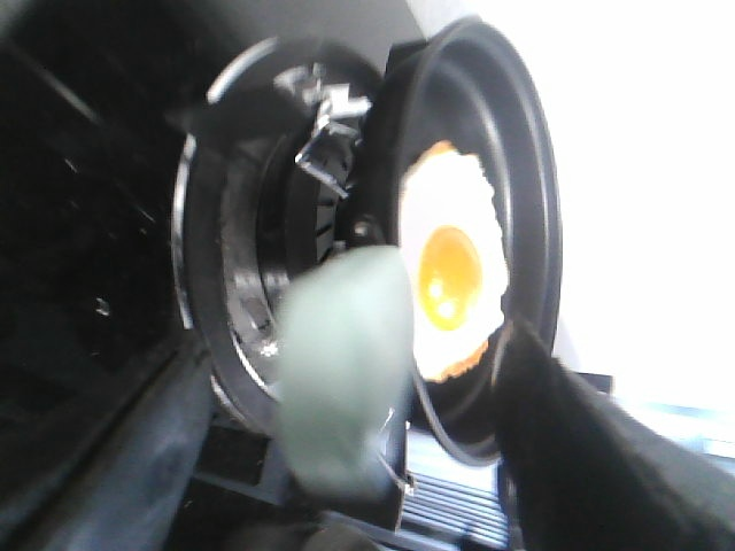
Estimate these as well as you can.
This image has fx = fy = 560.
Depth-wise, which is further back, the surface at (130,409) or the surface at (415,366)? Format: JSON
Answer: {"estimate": "surface at (415,366)"}
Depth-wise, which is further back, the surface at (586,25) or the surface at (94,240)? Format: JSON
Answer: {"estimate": "surface at (586,25)"}
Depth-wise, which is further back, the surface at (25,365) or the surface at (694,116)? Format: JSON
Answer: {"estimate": "surface at (694,116)"}
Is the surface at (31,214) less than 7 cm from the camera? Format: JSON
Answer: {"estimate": false}
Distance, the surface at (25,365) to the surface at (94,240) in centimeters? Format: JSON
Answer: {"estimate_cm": 3.9}
